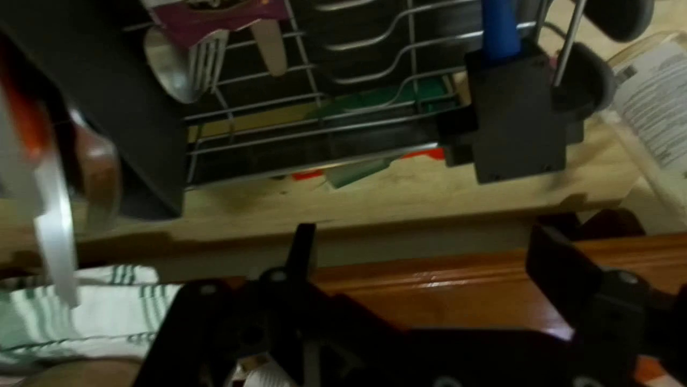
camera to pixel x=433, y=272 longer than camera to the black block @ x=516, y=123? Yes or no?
Yes.

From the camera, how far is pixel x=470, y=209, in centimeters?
About 61cm.

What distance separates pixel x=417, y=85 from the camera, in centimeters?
36cm or so.

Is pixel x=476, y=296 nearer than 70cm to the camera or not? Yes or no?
Yes.

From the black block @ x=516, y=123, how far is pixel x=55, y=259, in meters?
The distance is about 0.30m.

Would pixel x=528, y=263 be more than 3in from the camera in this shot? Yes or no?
Yes.

